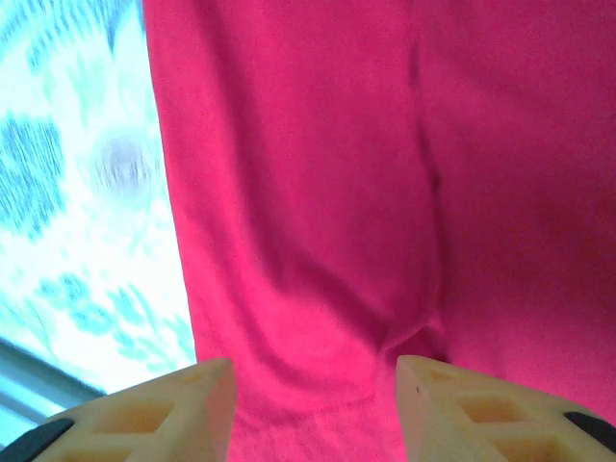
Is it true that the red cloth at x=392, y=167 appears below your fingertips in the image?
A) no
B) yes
A
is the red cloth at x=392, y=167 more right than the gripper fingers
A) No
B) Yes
B
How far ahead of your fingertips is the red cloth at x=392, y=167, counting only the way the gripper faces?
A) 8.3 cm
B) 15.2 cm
A
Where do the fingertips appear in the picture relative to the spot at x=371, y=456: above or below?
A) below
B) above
B
